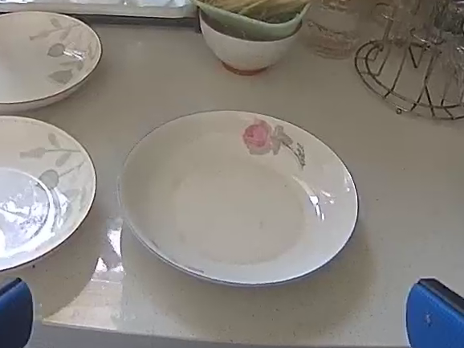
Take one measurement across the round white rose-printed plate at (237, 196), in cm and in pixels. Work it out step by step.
Actual span ≈ 20.0 cm
Edges: (120, 198), (357, 198)
Span in pixels = 357 − 120 = 237 px
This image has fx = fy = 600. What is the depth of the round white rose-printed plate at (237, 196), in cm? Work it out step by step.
Distance = focal length × actual span / span in pixels = 600 × 20.0 / 237 = 50.6 cm
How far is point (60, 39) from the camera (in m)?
0.685
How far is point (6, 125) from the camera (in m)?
0.540
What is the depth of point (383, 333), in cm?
44.1
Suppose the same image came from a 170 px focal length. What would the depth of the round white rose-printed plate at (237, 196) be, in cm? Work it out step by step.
Distance = focal length × actual span / span in pixels = 170 × 20.0 / 237 = 14.3 cm
